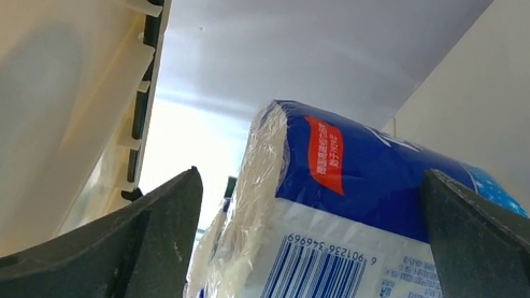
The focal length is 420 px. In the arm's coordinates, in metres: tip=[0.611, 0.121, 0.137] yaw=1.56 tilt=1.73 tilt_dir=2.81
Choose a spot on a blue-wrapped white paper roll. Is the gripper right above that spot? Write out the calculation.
Blue-wrapped white paper roll: pixel (317, 279)
Spot straight below the gripper: (311, 178)
Gap right in the image ≈ -0.008 m
Gap up in the image ≈ -0.036 m
Image right, in the arm's axes = (cos(yaw), sin(yaw)) = (cos(1.56), sin(1.56)) = (0.011, 1.000)
Image up, in the arm's axes = (-sin(yaw), cos(yaw)) = (-1.000, 0.011)
Move = gap right * image right + gap up * image up = -0.008 * (0.011, 1.000) + (-0.036) * (-1.000, 0.011) = (0.036, -0.008) m
New position = tip + move = (0.611, 0.121) + (0.036, -0.008) = (0.647, 0.113) m
Length of the move = sqrt(0.036^2 + (-0.008)^2) = 0.037 m
Lined up (within 0.02 m)? 0.037 >= 0.02, so no
